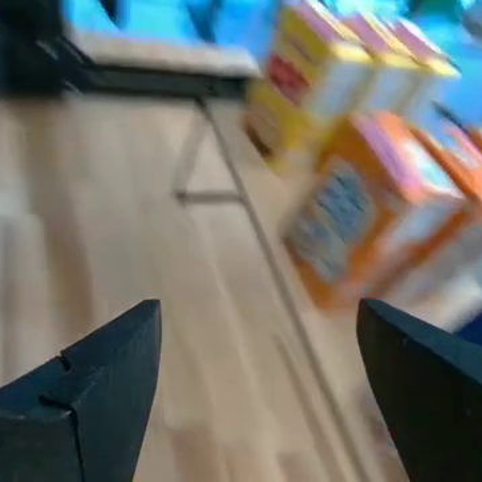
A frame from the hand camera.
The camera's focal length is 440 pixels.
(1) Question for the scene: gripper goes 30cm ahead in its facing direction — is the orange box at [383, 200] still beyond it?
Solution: Nope
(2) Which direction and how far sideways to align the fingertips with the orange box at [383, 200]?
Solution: 8.0cm to the right
